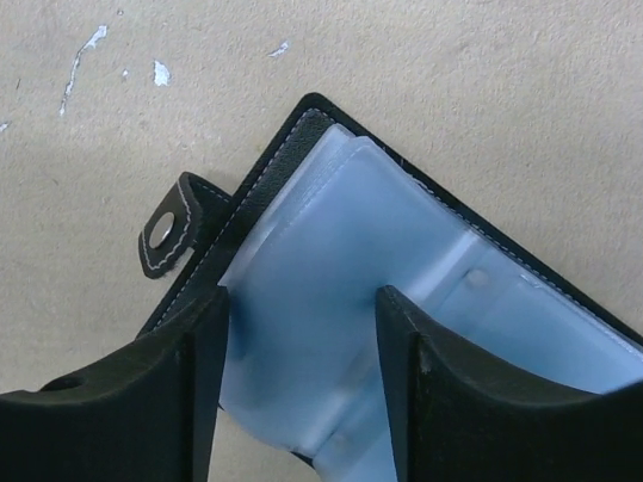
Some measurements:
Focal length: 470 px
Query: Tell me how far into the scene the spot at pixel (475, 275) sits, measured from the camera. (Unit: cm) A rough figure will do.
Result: 14 cm.
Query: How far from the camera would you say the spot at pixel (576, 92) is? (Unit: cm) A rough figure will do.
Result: 14 cm.
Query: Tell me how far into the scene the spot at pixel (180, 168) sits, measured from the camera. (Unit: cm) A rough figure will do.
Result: 15 cm.
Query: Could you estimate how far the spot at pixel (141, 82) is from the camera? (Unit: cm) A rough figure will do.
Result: 14 cm.
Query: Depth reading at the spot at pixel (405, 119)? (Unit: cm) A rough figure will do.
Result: 14 cm.
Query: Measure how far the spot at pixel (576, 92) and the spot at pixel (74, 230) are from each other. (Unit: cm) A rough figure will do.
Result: 16 cm.
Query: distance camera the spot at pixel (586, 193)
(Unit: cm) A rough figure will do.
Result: 15 cm.
